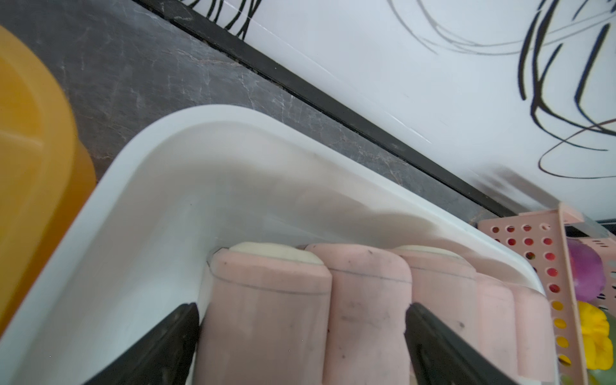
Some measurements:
Question: Distance from the point at (68, 17) to the point at (128, 149)? (Unit: meters) No need to be exact.
Answer: ~0.14 m

Question: Please tell me the depth of the point at (229, 74) as seen from the camera. (Unit: meters) No need to be exact.
Answer: ~0.19 m

Question: How far from the camera would you say the point at (128, 149) is? (Unit: meters) No need to be exact.
Answer: ~0.08 m

